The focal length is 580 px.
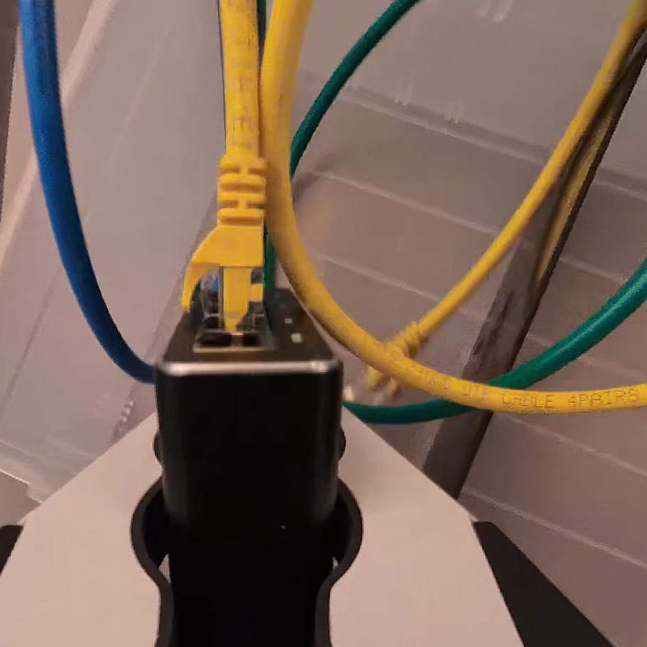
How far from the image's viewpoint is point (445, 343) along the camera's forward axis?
0.255 meters

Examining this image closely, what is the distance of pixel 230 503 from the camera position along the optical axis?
0.084 meters

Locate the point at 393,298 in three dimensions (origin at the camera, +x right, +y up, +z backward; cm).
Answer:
(2.8, 0.8, -26.0)

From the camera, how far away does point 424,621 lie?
0.072 metres

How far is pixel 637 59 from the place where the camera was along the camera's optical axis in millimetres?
204

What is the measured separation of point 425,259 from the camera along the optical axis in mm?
265

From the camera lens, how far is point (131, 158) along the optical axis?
0.209m

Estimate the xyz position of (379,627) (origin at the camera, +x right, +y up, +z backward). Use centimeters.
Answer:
(0.7, -4.0, -7.0)

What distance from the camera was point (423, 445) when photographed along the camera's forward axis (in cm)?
24.3

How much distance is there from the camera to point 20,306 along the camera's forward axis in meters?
0.168

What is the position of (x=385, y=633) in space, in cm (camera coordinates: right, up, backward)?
(0.8, -4.0, -6.9)

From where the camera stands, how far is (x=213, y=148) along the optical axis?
261 mm
